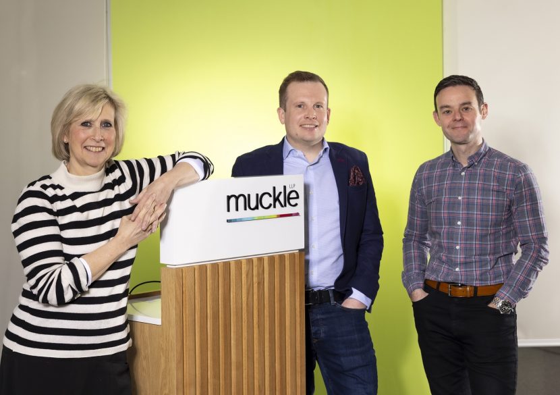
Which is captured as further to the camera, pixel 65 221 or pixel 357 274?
pixel 357 274

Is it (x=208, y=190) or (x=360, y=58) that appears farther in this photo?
(x=360, y=58)

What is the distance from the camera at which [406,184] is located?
4.09 m

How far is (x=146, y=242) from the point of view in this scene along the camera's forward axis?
386 centimetres

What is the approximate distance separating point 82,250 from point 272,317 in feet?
2.20

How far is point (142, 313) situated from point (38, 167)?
85.7 inches

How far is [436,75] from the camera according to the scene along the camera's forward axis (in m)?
4.06

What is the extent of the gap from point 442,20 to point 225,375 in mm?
2934

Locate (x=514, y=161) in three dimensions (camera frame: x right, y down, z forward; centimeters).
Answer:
(104, -16, 277)

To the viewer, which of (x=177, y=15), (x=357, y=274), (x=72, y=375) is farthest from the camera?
(x=177, y=15)

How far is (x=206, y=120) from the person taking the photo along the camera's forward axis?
400 centimetres

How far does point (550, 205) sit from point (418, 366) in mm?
1379

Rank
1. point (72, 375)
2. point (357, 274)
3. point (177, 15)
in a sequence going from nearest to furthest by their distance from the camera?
point (72, 375) < point (357, 274) < point (177, 15)

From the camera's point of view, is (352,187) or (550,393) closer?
(352,187)

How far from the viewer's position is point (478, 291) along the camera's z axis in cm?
272

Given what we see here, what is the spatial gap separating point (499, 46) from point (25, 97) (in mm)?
3058

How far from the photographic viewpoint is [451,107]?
285 cm

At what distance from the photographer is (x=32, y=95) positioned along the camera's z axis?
3883mm

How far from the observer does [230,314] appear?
2.03 m

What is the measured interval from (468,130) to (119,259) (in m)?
1.65

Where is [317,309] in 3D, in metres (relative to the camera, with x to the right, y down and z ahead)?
(0.15, 0.46, 2.54)

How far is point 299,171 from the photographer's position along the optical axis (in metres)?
2.67

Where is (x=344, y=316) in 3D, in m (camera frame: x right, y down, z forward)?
(0.26, 0.49, 2.55)
